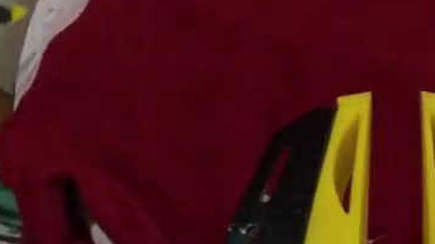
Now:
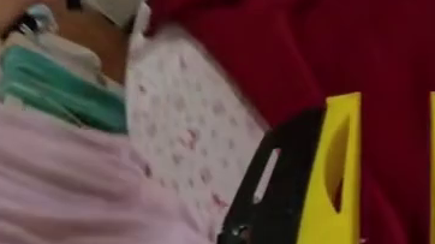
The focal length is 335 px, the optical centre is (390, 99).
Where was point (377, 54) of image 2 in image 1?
[224, 120]
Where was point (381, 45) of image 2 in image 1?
[227, 109]
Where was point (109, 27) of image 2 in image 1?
out of view
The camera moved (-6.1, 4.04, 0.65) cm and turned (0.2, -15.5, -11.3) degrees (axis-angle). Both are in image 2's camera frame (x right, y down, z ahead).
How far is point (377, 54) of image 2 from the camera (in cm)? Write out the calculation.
Same point in image 1: (224, 120)
Lens distortion: too large to triangulate
Depth ~ 31.5 cm
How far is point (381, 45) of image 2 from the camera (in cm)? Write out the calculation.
Same point in image 1: (227, 109)
Lens distortion: too large to triangulate
Depth ~ 32.0 cm
